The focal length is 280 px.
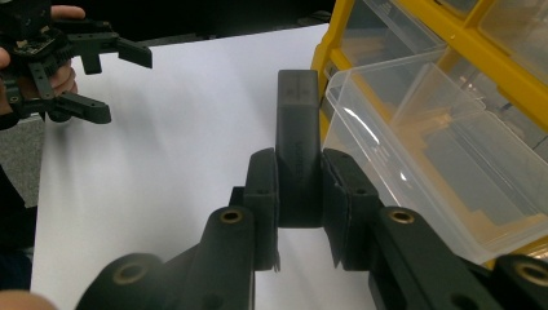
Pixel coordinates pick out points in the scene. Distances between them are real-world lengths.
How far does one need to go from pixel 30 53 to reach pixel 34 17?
0.119 feet

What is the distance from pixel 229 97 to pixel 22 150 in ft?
3.405

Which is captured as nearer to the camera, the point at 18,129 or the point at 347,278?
the point at 347,278

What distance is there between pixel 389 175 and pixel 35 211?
53.9 centimetres

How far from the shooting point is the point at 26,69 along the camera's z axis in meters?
0.256

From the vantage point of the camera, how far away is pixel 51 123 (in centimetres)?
35.7

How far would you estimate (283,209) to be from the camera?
96mm

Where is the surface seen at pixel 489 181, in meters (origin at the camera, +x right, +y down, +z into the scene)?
(0.147, 0.018, 0.189)

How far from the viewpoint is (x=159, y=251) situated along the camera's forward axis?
28.5 centimetres

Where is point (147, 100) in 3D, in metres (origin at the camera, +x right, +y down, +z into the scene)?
(-0.179, -0.078, 0.401)

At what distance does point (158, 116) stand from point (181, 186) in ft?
0.384

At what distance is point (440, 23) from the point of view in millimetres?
190

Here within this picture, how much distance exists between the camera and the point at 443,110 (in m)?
0.206

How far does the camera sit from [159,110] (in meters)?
0.392

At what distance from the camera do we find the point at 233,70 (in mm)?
459

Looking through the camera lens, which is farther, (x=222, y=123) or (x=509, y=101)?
(x=222, y=123)

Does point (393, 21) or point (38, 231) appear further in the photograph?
point (38, 231)

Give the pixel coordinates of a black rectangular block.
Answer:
(297, 122)
